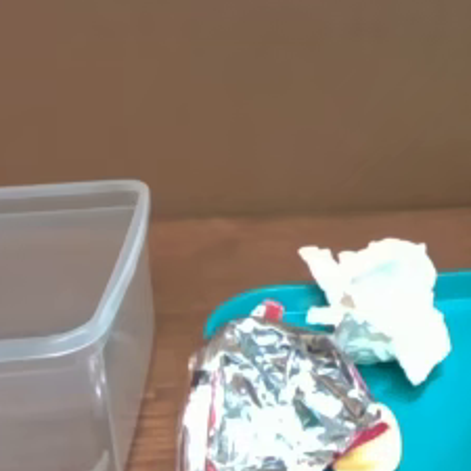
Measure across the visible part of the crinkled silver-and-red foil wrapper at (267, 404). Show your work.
Physical size ≈ 9.3 cm
Opposite edges: (179, 470), (340, 350)
Size in pixels = √((340 - 179)² + (470 - 350)²) = 201 px
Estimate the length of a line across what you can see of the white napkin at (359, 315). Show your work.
Physical size ≈ 7.3 cm
Opposite edges: (310, 322), (433, 306)
Size in pixels = √((433 - 310)² + (322 - 306)²) = 124 px
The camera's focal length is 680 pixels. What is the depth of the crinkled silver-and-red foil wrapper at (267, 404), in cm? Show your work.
Distance from the camera = focal length · physical size / size in pixels = 680 · 9.3 / 201 = 31.5 cm
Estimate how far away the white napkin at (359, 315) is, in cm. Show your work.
Distance from the camera = focal length · physical size / size in pixels = 680 · 7.3 / 124 = 40.0 cm
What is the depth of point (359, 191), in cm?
61.4
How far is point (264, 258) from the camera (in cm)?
54.1
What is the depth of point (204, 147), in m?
0.592
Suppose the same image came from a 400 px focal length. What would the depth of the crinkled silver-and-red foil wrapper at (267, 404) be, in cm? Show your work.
Distance from the camera = focal length · physical size / size in pixels = 400 · 9.3 / 201 = 18.5 cm
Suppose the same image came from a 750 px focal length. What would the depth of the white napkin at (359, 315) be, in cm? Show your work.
Distance from the camera = focal length · physical size / size in pixels = 750 · 7.3 / 124 = 44.2 cm
